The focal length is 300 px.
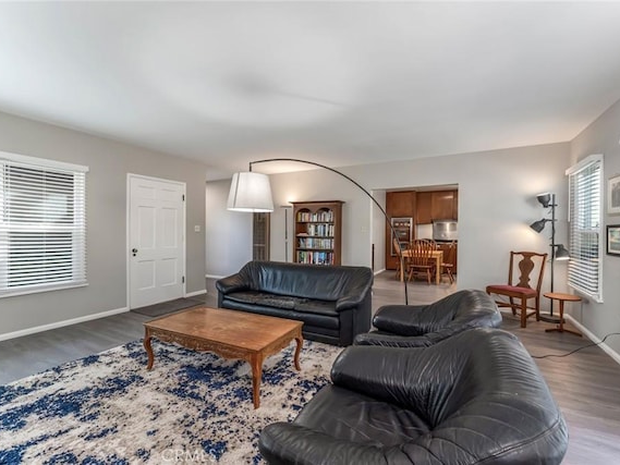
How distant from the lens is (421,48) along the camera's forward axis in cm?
211

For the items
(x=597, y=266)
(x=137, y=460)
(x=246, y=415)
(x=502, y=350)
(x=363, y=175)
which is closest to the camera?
(x=502, y=350)

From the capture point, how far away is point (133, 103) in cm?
314

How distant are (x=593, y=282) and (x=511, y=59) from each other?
108 inches

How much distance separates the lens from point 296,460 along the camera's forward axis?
0.93 meters

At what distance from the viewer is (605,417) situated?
1.99 meters

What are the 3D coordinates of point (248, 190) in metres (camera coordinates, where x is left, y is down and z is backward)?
(0.60, -0.42, -2.98)

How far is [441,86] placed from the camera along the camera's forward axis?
8.74ft

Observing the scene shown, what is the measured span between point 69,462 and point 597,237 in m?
4.92

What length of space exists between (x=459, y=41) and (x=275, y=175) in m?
5.02

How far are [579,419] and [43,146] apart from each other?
587 centimetres

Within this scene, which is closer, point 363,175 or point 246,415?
point 246,415

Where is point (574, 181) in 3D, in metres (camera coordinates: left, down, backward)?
(-3.51, -0.68, -3.89)

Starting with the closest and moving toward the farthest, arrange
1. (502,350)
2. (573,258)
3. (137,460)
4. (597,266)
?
1. (502,350)
2. (137,460)
3. (597,266)
4. (573,258)

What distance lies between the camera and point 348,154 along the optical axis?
505 centimetres

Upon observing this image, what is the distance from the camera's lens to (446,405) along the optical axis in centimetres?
127

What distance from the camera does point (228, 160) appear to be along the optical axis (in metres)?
5.57

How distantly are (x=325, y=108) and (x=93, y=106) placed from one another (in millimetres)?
2441

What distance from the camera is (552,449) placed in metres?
0.75

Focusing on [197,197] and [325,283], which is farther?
[197,197]

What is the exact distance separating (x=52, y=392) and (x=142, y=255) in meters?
2.77

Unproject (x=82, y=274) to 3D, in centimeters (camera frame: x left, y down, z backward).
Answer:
(307, 57, -412)

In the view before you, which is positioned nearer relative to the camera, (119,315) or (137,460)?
(137,460)
